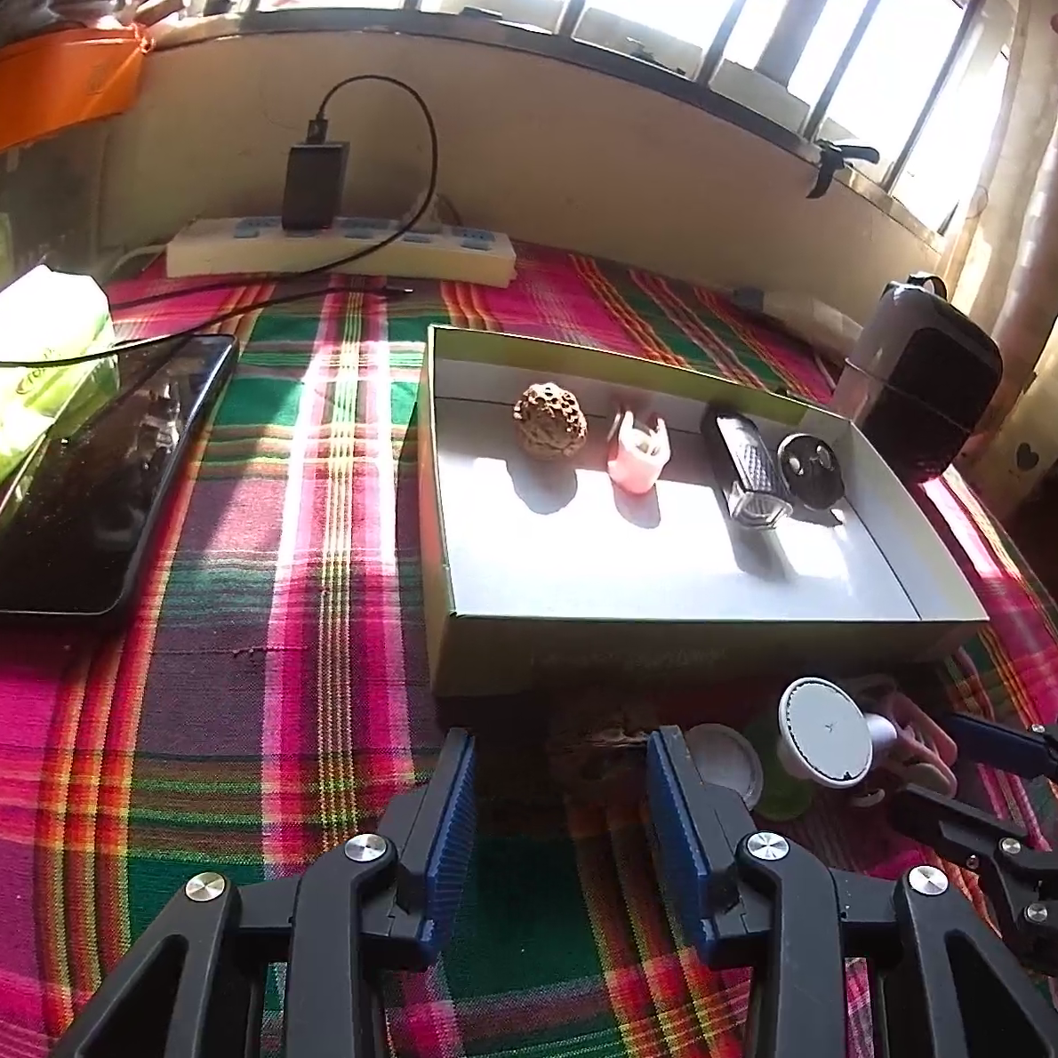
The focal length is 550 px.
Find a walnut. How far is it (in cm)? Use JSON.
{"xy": [551, 421], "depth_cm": 19.8}
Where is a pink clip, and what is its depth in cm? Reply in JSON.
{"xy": [640, 449], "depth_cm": 22.3}
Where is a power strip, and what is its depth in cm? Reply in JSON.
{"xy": [254, 244], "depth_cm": 26.6}
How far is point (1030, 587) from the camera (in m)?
0.340
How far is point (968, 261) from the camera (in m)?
0.393
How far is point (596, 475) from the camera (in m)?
0.221
